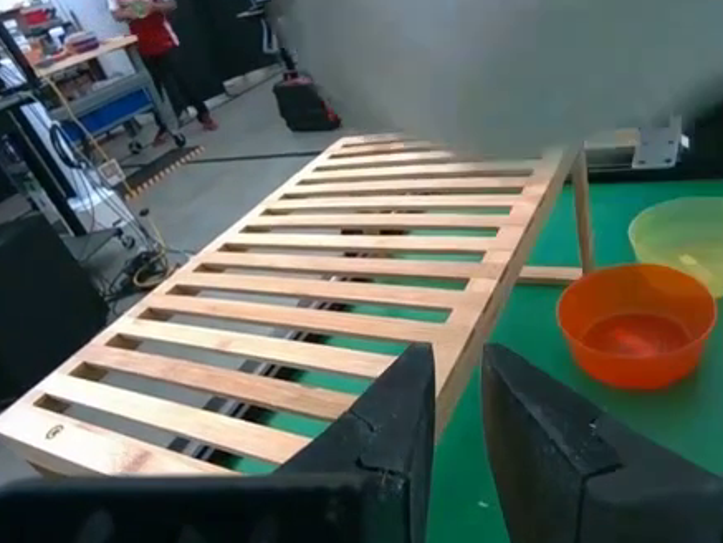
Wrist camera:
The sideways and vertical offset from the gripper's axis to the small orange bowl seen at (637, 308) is 19.4cm to the right and 13.9cm down.
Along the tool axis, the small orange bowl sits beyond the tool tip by 34.2cm.
